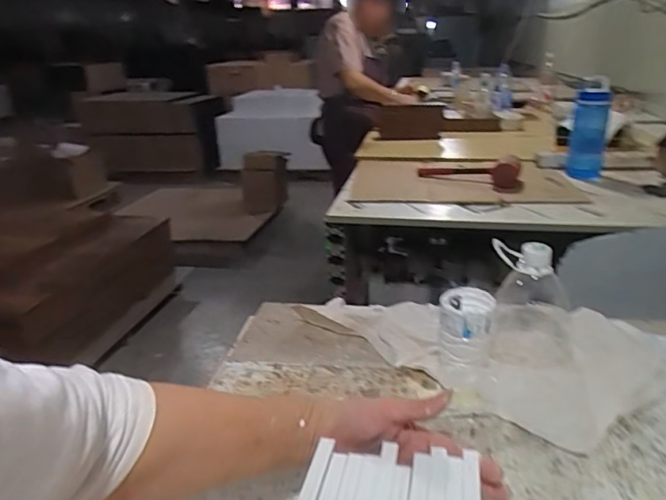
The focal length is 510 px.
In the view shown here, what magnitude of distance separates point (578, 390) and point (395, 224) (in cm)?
76.1

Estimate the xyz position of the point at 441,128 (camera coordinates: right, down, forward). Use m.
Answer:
(0.490, -0.549, 2.265)

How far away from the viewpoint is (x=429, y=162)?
1727 millimetres

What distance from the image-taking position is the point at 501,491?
0.39m

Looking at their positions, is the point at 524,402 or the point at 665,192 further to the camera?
the point at 665,192

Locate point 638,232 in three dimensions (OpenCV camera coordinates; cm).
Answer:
(68.8, -3.9, 109.5)

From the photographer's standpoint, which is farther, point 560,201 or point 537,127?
point 537,127

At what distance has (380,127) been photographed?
2.44m

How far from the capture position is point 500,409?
544 mm

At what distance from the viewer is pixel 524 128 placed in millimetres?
2158

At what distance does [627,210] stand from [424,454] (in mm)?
1097

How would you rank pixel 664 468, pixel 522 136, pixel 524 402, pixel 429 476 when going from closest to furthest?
1. pixel 429 476
2. pixel 664 468
3. pixel 524 402
4. pixel 522 136

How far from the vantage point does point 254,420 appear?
39.9 cm

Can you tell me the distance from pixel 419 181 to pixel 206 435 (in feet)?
4.08

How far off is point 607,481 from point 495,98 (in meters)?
2.57

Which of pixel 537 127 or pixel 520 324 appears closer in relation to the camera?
pixel 520 324

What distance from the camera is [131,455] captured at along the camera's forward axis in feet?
1.08

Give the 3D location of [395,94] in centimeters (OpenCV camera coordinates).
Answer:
(29.1, -72.1, 234.2)

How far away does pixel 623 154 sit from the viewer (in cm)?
153.6

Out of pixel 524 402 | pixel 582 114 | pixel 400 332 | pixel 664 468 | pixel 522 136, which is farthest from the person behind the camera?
pixel 522 136

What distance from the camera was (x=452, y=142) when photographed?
2084 millimetres

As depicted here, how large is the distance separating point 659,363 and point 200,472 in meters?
0.53

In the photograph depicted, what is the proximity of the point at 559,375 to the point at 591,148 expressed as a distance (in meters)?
1.29
